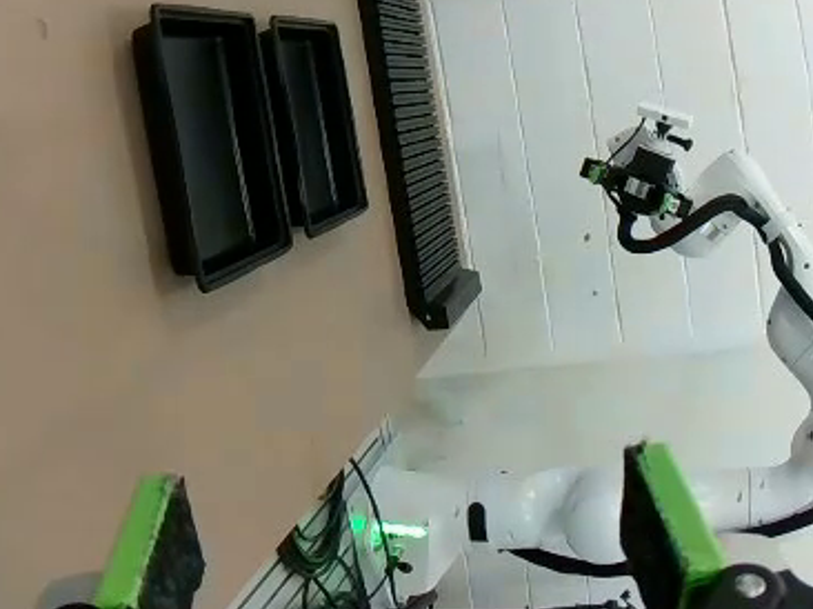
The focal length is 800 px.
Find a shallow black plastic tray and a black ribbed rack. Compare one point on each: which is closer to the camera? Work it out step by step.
Shallow black plastic tray: at (198, 56), depth ≈ 57.2 cm
Black ribbed rack: at (440, 285), depth ≈ 101.5 cm
Depths: 57.2 < 101.5
Closer to the camera: shallow black plastic tray
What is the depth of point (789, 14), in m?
1.88
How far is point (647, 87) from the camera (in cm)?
200.8
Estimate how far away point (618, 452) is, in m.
2.10
